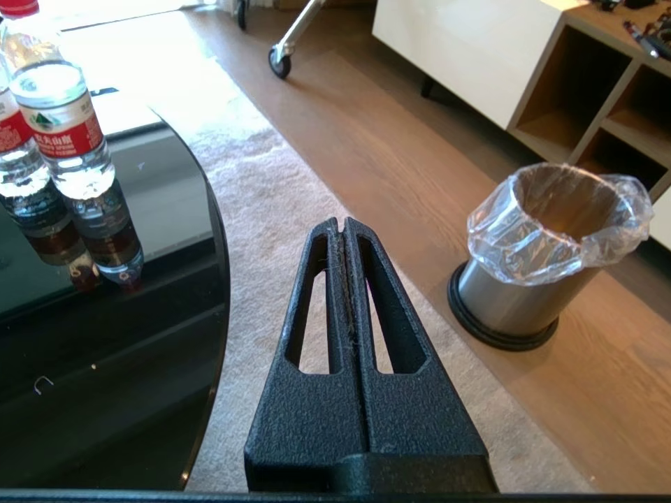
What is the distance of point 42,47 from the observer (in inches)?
14.78

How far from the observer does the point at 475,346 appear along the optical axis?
94.3cm

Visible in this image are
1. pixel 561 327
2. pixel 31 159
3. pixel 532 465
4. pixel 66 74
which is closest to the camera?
pixel 66 74

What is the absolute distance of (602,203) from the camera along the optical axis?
2.728ft

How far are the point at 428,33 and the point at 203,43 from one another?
789 millimetres

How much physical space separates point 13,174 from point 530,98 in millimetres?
1137

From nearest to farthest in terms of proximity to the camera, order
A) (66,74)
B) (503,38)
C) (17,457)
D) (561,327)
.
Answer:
(17,457) → (66,74) → (561,327) → (503,38)

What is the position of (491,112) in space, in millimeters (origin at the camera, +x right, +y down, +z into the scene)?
(421, -377, 1289)

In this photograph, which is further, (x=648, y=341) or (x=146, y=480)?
(x=648, y=341)

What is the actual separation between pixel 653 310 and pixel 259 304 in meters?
0.868

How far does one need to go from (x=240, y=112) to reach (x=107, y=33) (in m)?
0.672

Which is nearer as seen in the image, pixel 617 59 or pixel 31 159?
pixel 31 159

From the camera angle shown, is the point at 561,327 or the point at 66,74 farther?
the point at 561,327

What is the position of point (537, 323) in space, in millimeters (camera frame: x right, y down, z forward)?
(386, 141, 909)

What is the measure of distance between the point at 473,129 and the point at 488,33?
31.3cm

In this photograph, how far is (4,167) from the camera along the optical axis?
1.425 feet

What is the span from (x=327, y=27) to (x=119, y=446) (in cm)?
178.6

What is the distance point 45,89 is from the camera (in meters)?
0.385

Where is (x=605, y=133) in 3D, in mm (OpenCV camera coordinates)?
(615, -271, 1096)

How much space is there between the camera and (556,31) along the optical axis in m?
1.053

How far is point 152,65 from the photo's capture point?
1481mm

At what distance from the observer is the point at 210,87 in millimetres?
1437

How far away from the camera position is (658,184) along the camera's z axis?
3.226ft
